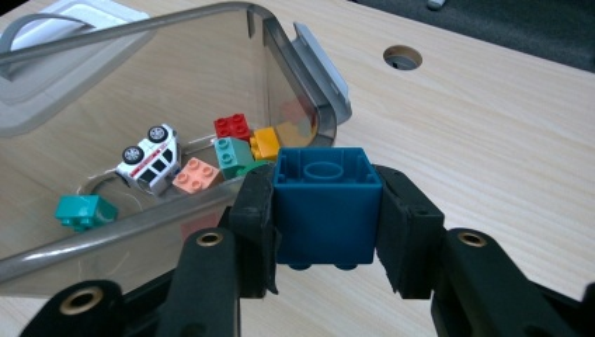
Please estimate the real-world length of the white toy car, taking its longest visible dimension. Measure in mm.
57 millimeters
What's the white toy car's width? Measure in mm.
38 millimeters
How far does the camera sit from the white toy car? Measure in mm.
263 millimeters
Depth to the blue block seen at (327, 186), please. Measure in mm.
87 millimeters
